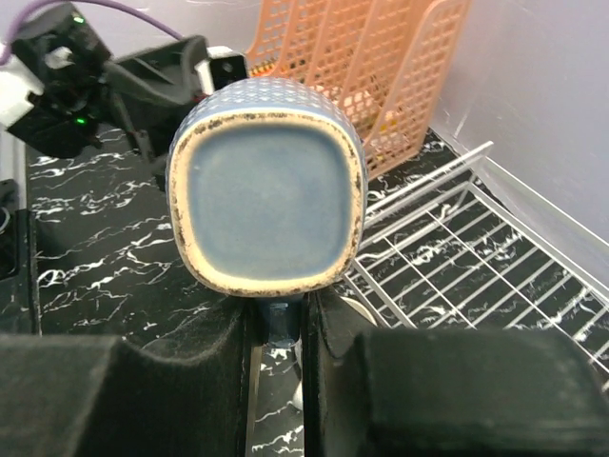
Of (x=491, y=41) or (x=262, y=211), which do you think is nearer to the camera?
(x=262, y=211)

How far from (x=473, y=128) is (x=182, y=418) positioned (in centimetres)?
71.3

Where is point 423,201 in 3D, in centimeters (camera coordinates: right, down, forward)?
(19.5, -5.0, 61.3)

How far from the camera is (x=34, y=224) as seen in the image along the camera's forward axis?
1.898 feet

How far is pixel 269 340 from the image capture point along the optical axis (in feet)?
0.403

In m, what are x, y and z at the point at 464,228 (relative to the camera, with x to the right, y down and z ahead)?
(0.248, -0.005, 0.579)

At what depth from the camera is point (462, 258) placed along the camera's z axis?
550mm

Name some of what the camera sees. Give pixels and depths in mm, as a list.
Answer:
- organizer (381,57): 560 mm
- blue-grey cup (266,190): 88 mm
- dish rack (476,257): 551 mm

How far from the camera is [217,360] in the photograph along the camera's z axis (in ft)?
0.201

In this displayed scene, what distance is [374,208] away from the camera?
1.916 feet

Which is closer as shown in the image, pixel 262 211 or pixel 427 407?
pixel 427 407

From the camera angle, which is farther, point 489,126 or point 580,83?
point 489,126

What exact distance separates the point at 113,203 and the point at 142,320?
22.1 cm

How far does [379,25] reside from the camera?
512 mm

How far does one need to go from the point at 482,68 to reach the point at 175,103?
1.736 ft

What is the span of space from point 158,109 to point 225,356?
1.038ft

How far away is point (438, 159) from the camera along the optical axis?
2.205 feet

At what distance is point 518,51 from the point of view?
0.536 m
